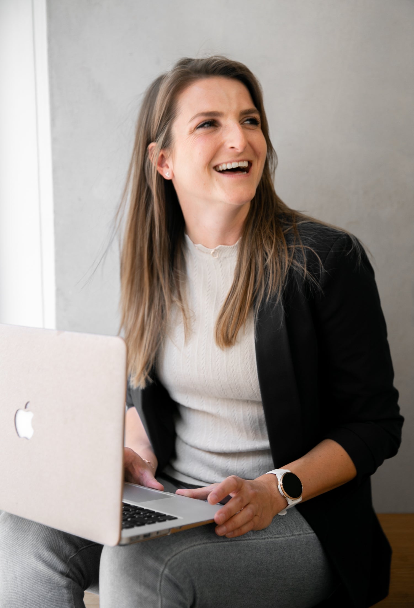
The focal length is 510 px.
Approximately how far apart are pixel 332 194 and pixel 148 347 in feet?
2.51

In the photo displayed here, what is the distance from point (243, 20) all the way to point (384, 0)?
0.42m

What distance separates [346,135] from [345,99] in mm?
106

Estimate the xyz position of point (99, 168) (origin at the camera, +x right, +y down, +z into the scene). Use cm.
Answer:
(-35, -44, 168)

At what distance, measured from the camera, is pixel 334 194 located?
5.28 ft

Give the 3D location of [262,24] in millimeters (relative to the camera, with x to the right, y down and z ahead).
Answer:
(168, -847, 1554)

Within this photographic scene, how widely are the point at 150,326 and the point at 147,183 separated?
0.41 m

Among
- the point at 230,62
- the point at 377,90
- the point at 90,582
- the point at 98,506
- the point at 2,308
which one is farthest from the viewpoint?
the point at 2,308

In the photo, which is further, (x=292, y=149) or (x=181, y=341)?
(x=292, y=149)

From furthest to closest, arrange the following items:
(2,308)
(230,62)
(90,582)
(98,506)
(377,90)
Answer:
(2,308)
(377,90)
(230,62)
(90,582)
(98,506)

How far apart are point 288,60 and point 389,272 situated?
2.38 ft

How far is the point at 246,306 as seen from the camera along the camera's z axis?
119 cm

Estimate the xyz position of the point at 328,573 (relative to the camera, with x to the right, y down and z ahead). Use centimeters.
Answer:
(24, 53, 101)

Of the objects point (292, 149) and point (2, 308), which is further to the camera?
point (2, 308)

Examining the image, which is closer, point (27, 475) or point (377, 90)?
point (27, 475)

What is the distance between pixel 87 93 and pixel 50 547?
4.30 feet

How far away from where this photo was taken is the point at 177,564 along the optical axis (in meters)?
0.85

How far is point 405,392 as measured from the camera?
1.66m

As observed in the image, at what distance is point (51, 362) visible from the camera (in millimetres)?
756

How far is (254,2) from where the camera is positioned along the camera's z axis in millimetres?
1550

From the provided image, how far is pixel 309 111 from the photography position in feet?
5.17

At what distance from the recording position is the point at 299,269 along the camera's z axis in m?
1.16

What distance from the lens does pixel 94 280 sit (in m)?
1.72
